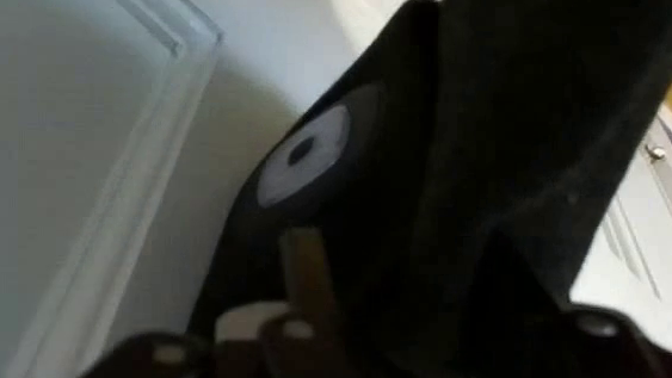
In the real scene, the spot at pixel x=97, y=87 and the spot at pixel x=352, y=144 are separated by 5 in, point to point.
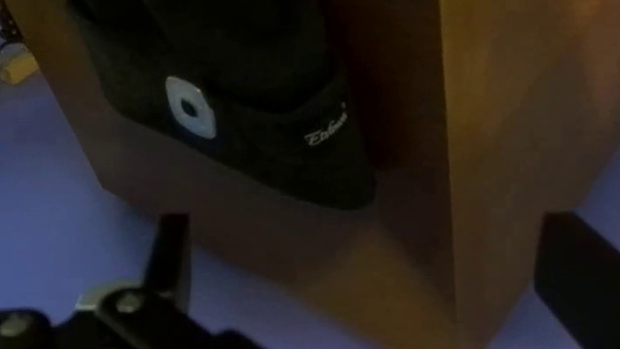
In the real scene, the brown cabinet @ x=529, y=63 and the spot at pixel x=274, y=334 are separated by 10 in, point to point.
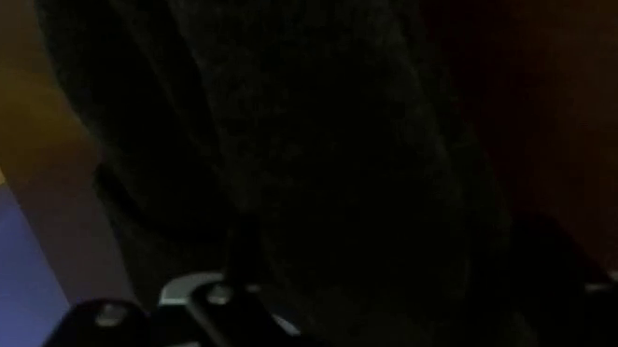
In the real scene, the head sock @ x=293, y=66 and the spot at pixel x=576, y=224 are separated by 3 in, point to point.
